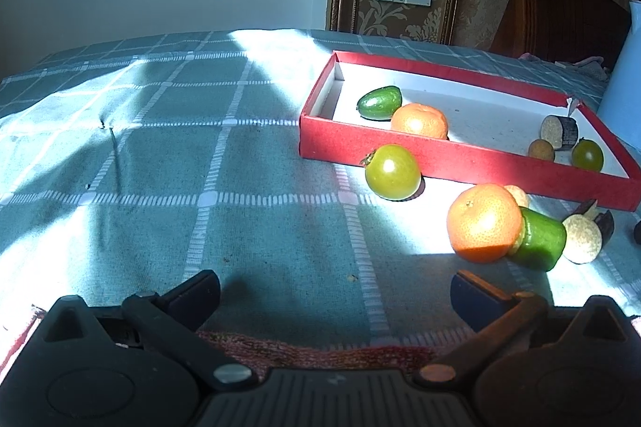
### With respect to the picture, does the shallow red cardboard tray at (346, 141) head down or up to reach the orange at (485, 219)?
Down

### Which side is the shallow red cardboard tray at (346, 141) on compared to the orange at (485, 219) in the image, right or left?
Left

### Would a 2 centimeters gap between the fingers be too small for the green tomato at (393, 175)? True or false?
True

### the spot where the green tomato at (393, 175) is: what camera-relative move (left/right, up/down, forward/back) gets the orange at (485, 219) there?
Left by 4.1 centimeters; up by 2.3 centimeters; forward by 4.2 centimeters

